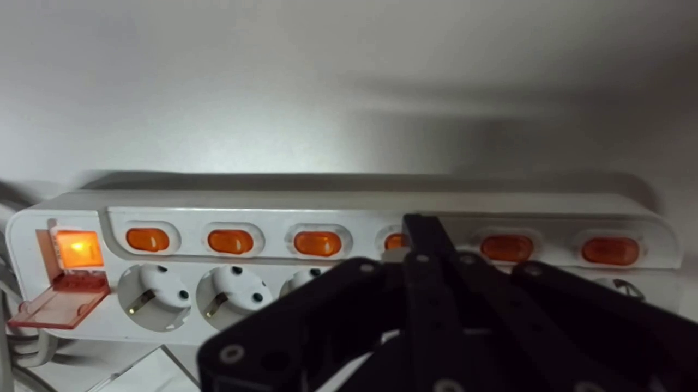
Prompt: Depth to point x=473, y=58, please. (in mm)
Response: 188

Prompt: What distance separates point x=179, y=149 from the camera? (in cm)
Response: 21.8

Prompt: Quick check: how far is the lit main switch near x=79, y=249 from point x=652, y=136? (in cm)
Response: 28.4

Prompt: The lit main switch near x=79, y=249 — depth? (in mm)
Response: 200

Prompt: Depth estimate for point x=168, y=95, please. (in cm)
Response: 20.9

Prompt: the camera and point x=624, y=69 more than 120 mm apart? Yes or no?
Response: Yes.

